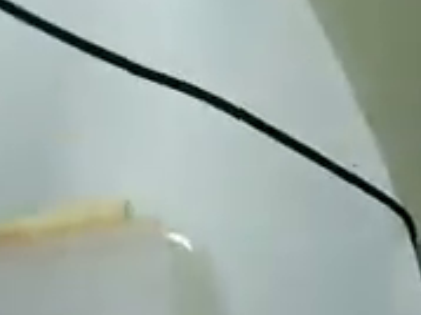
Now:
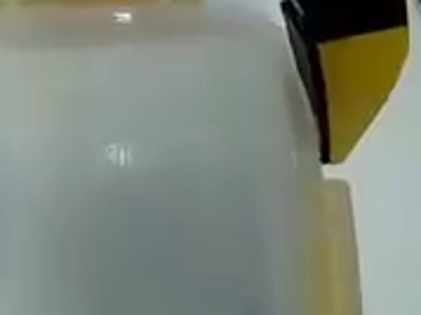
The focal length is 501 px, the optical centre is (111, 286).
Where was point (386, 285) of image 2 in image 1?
out of view
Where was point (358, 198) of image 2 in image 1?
out of view
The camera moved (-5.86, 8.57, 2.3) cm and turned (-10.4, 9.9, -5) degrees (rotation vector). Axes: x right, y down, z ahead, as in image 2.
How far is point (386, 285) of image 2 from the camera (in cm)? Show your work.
Same point in image 1: out of view, so can't triangulate
Depth ≈ 16.8 cm
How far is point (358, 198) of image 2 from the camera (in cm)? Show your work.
Same point in image 1: out of view, so can't triangulate
Depth ≈ 17.5 cm
